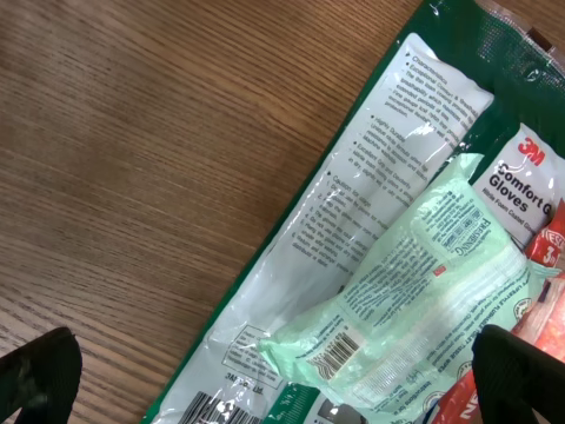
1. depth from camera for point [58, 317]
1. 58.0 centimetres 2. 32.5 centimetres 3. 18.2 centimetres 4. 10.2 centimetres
3
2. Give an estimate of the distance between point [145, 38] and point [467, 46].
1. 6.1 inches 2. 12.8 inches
1
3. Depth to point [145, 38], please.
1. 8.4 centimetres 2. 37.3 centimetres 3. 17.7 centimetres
3
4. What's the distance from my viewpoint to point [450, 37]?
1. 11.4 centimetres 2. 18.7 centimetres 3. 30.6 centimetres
2
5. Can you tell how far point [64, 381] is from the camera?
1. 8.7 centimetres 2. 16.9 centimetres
1
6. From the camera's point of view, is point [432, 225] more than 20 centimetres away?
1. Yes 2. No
2
